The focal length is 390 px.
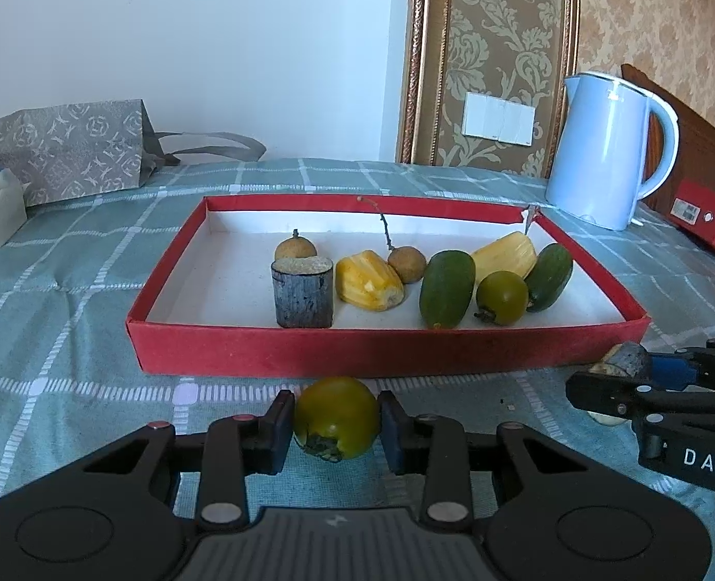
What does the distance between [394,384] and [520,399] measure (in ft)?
0.229

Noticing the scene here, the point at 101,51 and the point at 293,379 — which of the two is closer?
the point at 293,379

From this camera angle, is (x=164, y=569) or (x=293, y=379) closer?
(x=164, y=569)

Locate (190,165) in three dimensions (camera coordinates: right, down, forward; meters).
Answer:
(-0.251, -0.193, 0.531)

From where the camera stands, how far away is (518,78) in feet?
2.174

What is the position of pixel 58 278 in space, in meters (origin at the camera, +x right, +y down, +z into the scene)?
(-0.236, -0.012, 0.240)

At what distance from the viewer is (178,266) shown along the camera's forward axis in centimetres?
23.7

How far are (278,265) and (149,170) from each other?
376mm

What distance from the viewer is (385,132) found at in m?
0.735

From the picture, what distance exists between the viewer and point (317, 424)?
0.129 meters

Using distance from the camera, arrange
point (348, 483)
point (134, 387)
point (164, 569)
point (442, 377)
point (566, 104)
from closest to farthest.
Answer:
point (164, 569) → point (348, 483) → point (134, 387) → point (442, 377) → point (566, 104)

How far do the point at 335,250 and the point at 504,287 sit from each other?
138mm

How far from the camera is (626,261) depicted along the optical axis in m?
0.388

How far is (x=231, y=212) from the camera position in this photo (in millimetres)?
319

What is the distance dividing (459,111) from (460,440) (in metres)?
0.726

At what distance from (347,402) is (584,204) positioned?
1.732 feet

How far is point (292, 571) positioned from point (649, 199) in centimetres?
111.7

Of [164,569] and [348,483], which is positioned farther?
[348,483]

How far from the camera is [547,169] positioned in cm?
78.3

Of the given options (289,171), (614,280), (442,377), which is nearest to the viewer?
(442,377)

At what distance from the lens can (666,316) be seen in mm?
285

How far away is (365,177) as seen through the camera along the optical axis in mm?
526

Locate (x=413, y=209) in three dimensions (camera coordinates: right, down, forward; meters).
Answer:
(0.051, -0.074, 0.345)
